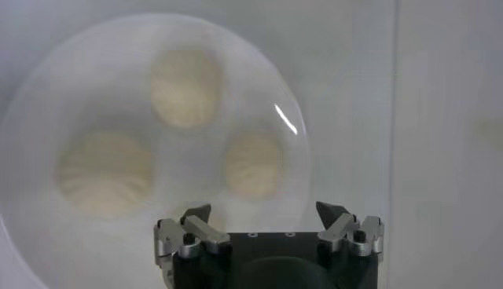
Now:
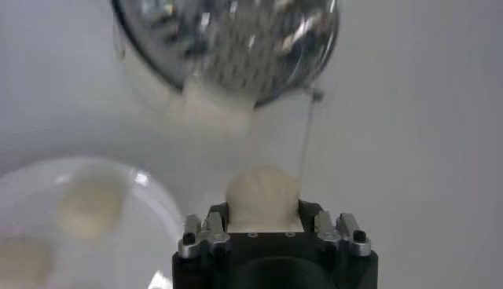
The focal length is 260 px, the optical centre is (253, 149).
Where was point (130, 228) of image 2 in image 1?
[240, 100]
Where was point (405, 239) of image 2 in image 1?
out of view
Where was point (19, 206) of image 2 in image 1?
[102, 73]
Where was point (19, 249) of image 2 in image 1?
[120, 132]
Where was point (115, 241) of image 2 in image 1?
[228, 118]
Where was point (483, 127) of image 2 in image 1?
out of view
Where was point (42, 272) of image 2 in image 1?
[155, 162]
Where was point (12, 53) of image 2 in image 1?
out of view
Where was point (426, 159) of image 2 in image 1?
out of view
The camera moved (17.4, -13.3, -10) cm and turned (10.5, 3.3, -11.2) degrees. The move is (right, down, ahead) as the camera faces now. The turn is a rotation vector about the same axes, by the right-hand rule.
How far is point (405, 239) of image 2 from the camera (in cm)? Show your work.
Same point in image 1: out of view, so can't triangulate
Estimated depth ≈ 70.4 cm
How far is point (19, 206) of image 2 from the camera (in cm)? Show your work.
Same point in image 1: (102, 73)
Lens distortion: small
Corrected for the turn = (102, 73) rotated by (-10.5, -3.3, 11.2) degrees = (102, 92)
Disparity in y = 92 − 206 = -114 px
Pixels from centre = 92 − 149 = -57 px
Depth = (focal length × move down − pixels from centre × move ahead) ÷ disparity = (260 × (-13.3) − (-57) × (-10)) ÷ (-114) = (-3458 − 570) ÷ (-114) = -4028 ÷ (-114) = 35.3 cm
